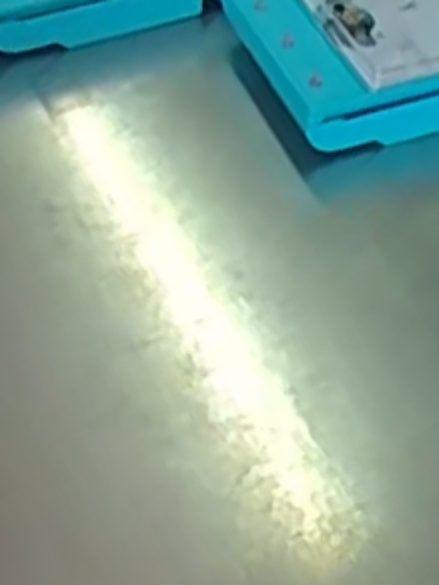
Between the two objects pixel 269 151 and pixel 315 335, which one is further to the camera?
pixel 269 151

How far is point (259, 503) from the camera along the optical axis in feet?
1.32

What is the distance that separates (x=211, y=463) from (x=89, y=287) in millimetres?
93

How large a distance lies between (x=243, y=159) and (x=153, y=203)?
51mm

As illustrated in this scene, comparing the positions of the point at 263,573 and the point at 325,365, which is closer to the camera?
the point at 263,573

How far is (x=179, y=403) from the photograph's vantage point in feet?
1.39

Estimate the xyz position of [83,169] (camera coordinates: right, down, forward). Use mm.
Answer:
(-60, -54, 497)

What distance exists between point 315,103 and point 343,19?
2.14 inches

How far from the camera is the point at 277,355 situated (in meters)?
0.44

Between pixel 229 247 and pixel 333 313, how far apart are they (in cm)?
5.5

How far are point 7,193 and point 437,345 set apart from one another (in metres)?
0.19

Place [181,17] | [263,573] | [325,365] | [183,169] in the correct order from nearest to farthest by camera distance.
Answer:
[263,573] → [325,365] → [183,169] → [181,17]

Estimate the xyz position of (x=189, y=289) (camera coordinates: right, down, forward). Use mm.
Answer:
(-12, -1, 460)

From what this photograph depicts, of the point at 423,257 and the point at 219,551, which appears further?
the point at 423,257

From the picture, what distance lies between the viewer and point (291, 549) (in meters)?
0.39

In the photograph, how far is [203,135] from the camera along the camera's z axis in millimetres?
514

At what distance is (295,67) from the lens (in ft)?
1.68

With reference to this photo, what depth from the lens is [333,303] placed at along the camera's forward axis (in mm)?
451

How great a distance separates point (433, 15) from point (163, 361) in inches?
8.48

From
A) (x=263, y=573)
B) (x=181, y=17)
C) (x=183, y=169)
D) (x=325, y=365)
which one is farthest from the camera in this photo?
(x=181, y=17)

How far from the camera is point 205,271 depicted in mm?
467

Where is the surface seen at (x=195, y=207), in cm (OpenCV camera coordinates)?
(-1.0, -3.7, 48.9)

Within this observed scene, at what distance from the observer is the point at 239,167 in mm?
508
